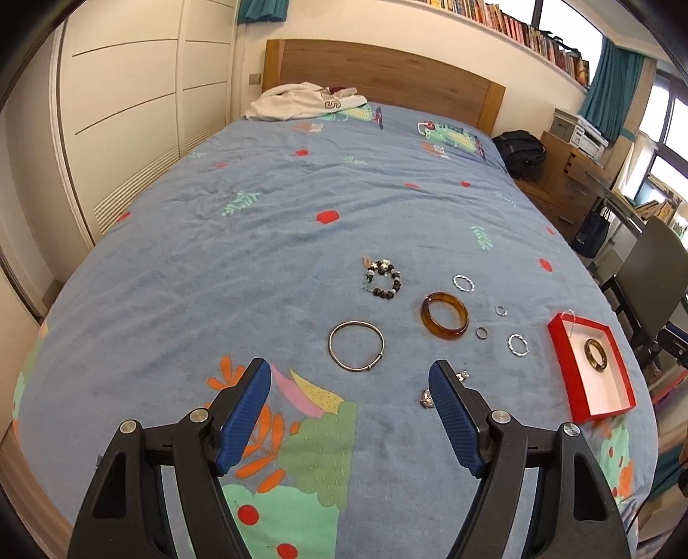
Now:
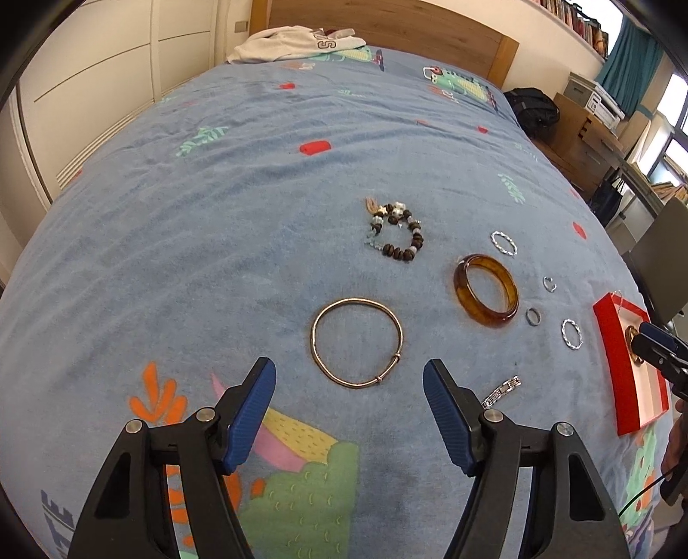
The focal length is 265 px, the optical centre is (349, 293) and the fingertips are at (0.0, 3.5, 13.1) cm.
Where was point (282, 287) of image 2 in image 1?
[311, 314]
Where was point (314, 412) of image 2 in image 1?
[330, 383]
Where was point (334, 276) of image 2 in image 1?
[342, 308]
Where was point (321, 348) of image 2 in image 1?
[335, 349]
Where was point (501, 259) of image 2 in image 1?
[458, 295]
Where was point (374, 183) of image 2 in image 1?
[369, 245]
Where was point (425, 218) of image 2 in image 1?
[404, 269]
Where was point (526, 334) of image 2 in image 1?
[475, 344]
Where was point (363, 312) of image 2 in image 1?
[360, 329]
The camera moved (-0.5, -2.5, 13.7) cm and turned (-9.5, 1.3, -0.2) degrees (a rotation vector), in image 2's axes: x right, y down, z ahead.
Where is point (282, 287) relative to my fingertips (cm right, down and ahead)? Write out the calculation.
In image 1: (311, 314)
Lens distortion: small
With the camera's turn undone = (311, 314) rotated by (9.5, -1.3, 0.2) degrees = (305, 270)
Shift in x = 305 - 282 = 23 px
Pixels from centre = 305 - 349 = -44 px
Depth = (focal length * move right - pixels from centre * move ahead) / shift = (265 * (-0.5) - (-44) * 13.7) / 23 = (-132.5 - (-602.8)) / 23 = 470.3 / 23 = 20.4 cm
Right of the camera = (x - centre x) * depth / focal length = (282 - 349) * 20.4 / 265 = -5.2 cm
Down from the camera = (y - centre y) * depth / focal length = (287 - 293) * 20.4 / 265 = -0.5 cm
From the fingertips = (right, down, depth) - fingertips = (-5.2, -0.5, 20.4) - (0.0, 3.5, 13.1) = (-5.2, -4.0, 7.3) cm
Between the fingers? no
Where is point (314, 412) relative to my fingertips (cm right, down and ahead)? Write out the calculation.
In image 1: (330, 383)
Lens distortion: small
With the camera's turn undone = (330, 383) rotated by (9.5, -1.3, 0.2) degrees = (325, 336)
Shift in y = 336 - 412 = -76 px
Pixels from centre = 336 - 293 = 43 px
Depth = (focal length * move down - pixels from centre * move ahead) / shift = (265 * (-2.5) - 43 * 13.7) / (-76) = (-662.5 - 589.1) / (-76) = -1251.6 / (-76) = 16.5 cm
Right of the camera ~ -2.3 cm
Down from the camera ~ 8.0 cm
From the fingertips = (right, down, depth) - fingertips = (-2.3, 8.0, 16.5) - (0.0, 3.5, 13.1) = (-2.3, 4.5, 3.4) cm
Between the fingers? no
